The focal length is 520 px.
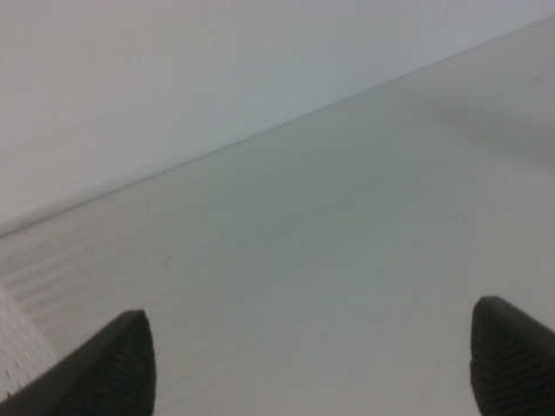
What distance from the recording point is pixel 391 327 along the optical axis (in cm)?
42.4

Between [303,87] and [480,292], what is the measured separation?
0.997 ft

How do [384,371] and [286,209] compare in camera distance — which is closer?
[384,371]

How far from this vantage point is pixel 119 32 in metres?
0.477

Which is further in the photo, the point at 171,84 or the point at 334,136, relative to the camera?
the point at 334,136

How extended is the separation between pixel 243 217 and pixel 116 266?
13.2 centimetres

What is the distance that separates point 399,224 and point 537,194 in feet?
0.436

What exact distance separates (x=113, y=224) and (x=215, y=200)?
0.357 ft

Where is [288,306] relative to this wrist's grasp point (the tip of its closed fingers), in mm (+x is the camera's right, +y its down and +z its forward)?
(0, 55, 336)

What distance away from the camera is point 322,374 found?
1.336 feet

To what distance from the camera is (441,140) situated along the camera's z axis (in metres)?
0.562

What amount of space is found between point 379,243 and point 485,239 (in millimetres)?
93

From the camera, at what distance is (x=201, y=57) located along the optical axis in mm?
526

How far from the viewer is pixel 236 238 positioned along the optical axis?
1.702ft

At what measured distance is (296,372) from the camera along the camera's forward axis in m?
0.412

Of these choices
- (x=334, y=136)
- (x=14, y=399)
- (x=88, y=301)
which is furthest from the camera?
(x=334, y=136)

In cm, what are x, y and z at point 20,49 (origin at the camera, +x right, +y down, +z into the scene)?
(-21.5, -13.3, 45.1)

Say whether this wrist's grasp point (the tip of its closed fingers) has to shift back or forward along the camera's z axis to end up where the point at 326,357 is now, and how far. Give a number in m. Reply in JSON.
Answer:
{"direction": "forward", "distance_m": 0.297}

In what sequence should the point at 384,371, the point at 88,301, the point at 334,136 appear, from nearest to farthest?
the point at 384,371 < the point at 88,301 < the point at 334,136

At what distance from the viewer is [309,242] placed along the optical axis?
1.638ft

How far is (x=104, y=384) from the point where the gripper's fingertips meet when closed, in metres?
0.047

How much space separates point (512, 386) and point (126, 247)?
47.9 centimetres

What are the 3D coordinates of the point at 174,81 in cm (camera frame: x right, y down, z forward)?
(-10.4, -12.7, 53.2)

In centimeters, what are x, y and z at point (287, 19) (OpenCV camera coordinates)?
(1.0, -19.3, 53.5)

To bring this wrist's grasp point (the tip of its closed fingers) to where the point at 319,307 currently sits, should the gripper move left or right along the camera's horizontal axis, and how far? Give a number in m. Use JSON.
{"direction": "right", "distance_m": 0.027}

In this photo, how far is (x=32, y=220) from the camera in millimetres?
579
